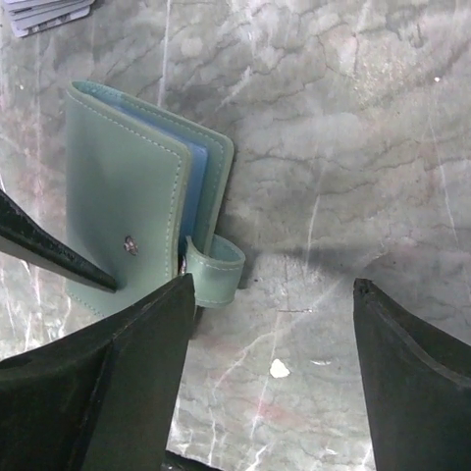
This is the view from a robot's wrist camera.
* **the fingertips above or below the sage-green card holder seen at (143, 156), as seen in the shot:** below
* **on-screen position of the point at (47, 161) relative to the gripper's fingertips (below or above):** above
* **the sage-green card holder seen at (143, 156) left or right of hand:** left
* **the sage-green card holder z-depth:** 153 mm
